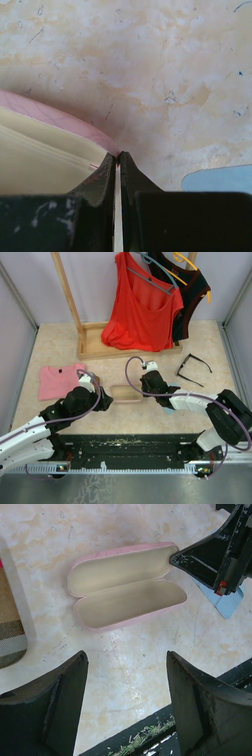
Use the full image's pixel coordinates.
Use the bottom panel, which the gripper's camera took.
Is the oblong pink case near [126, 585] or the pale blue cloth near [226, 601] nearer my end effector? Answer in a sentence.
The answer is the oblong pink case.
